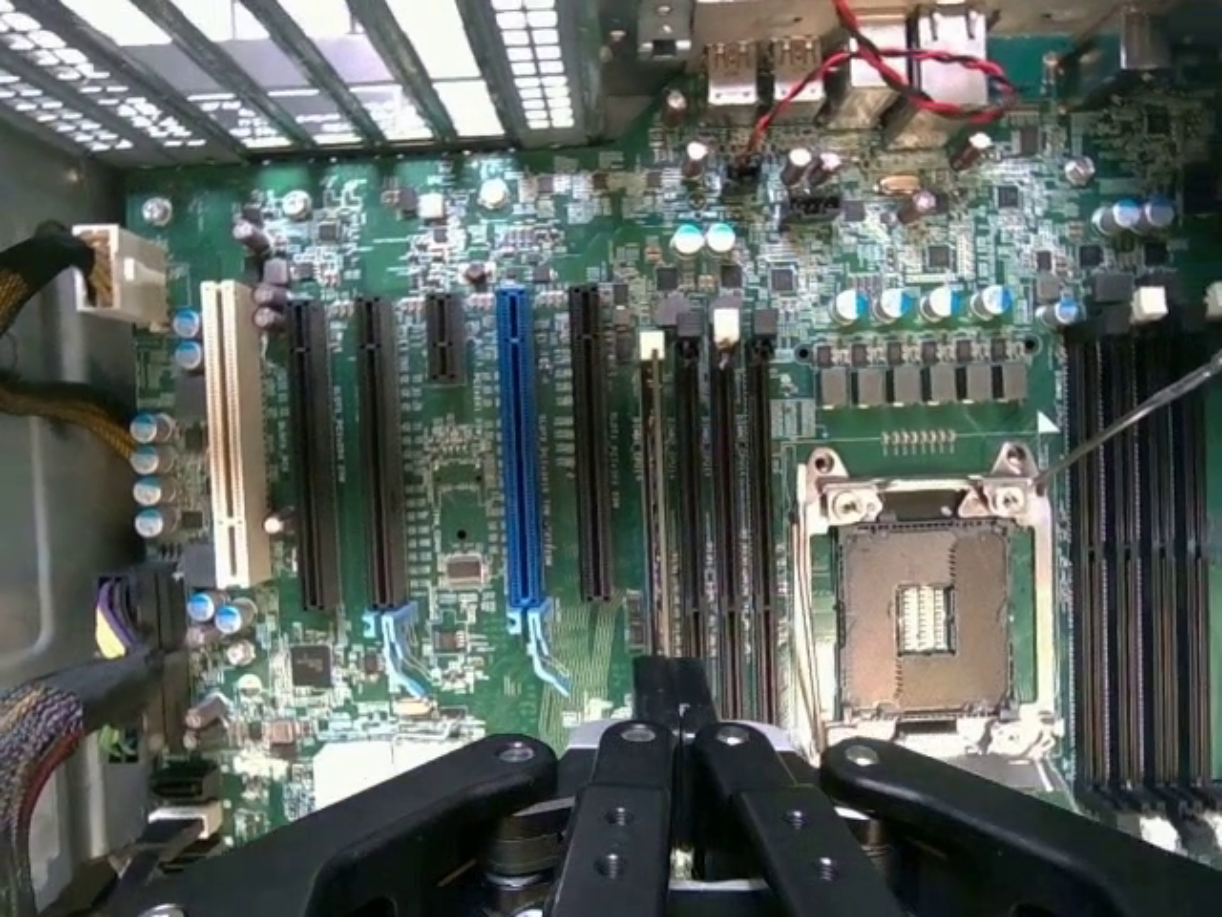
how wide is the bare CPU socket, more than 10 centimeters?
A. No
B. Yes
A
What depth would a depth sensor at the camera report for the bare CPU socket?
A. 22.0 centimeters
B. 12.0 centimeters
A
